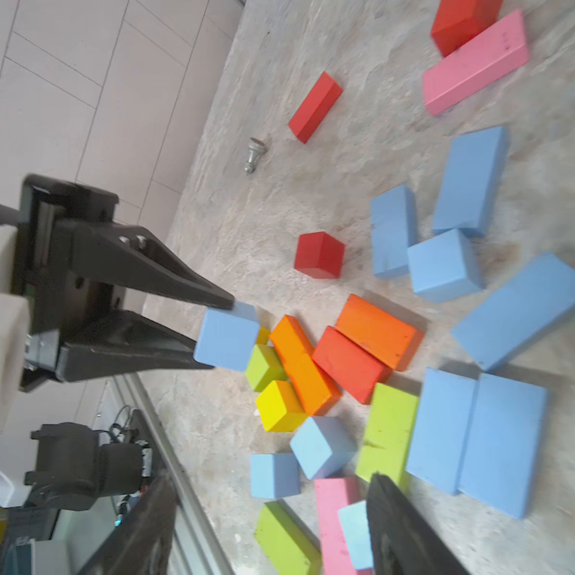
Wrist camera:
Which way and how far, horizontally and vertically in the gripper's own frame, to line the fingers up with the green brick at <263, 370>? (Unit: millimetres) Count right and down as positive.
-9, 94
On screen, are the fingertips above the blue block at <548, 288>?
no
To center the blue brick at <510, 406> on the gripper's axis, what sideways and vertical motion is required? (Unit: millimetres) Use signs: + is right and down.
121, 29
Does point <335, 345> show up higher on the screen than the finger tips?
yes
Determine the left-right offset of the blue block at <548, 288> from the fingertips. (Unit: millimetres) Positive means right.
138
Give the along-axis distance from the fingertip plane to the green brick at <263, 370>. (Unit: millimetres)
174
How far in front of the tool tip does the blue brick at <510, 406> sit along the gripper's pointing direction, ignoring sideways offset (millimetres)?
64
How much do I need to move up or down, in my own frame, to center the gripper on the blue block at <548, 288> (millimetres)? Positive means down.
-22
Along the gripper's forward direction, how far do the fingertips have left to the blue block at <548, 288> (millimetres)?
86
